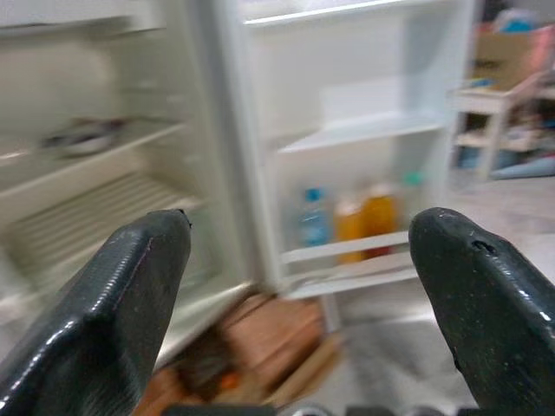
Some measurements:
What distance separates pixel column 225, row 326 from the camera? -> Roughly 83.9 centimeters.
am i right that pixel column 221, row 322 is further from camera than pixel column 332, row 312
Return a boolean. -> False
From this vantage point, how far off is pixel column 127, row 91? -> Roughly 79.5 centimeters.
